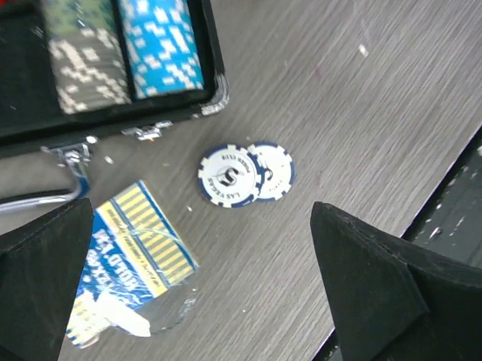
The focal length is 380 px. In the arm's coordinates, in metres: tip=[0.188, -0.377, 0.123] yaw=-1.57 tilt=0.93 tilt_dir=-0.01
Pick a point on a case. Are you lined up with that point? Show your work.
Case: pixel (214, 56)
Spot straight below the gripper: (197, 197)
Offset right in the picture: about 0.009 m
Offset up in the picture: about 0.082 m
Picture right, in the arm's axes = (cos(yaw), sin(yaw)) = (cos(-1.57), sin(-1.57)) = (0.001, -1.000)
Picture up, in the arm's axes = (-sin(yaw), cos(yaw)) = (1.000, 0.001)
Move = offset right * picture right + offset up * picture up = 0.009 * (0.001, -1.000) + 0.082 * (1.000, 0.001) = (0.082, -0.009) m
New position = tip + move = (0.188, -0.377) + (0.082, -0.009) = (0.270, -0.386) m
Distance to move = sqrt(0.082^2 + (-0.009)^2) = 0.082 m
Lined up (within 0.02 m)? 0.082 >= 0.02, so no
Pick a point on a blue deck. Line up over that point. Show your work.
Blue deck: pixel (129, 252)
Spot straight below the gripper: (197, 197)
Offset right in the picture: about -0.040 m
Offset up in the picture: about -0.033 m
Picture right, in the arm's axes = (cos(yaw), sin(yaw)) = (cos(-1.57), sin(-1.57)) = (0.001, -1.000)
Picture up, in the arm's axes = (-sin(yaw), cos(yaw)) = (1.000, 0.001)
Move = offset right * picture right + offset up * picture up = -0.040 * (0.001, -1.000) + (-0.033) * (1.000, 0.001) = (-0.033, 0.040) m
New position = tip + move = (0.188, -0.377) + (-0.033, 0.040) = (0.155, -0.337) m
Distance to move = sqrt((-0.033)^2 + 0.040^2) = 0.052 m
Lined up before moving (within 0.02 m)? 0.052 >= 0.02, so no
